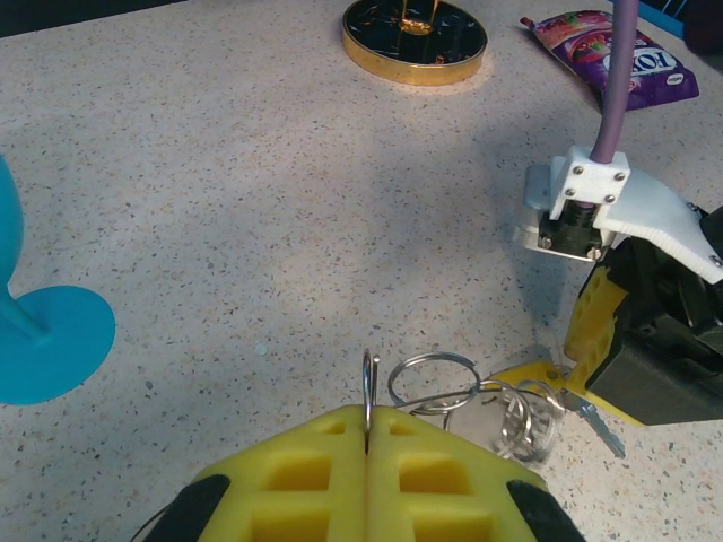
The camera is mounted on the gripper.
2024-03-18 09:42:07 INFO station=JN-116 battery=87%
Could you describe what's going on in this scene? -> Yellow gripper fingers reach in from the bottom edge over a pale speckled surface, holding a thin piece of metal. A second gripper with yellow fingers and a white bracket is on the right, near some metal rings and a key. A blue stemmed object, a round black and gold base and a purple packet are also around the surface.
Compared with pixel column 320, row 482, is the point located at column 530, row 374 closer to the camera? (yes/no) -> no
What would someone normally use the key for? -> A key is normally used to open or close a lock.
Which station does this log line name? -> The log line names station JN-116.
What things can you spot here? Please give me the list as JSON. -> ["yellow gripper fingers", "second gripper with a white bracket", "metal rings", "key", "blue stemmed object", "round black and gold base", "purple packet", "speckled surface"]
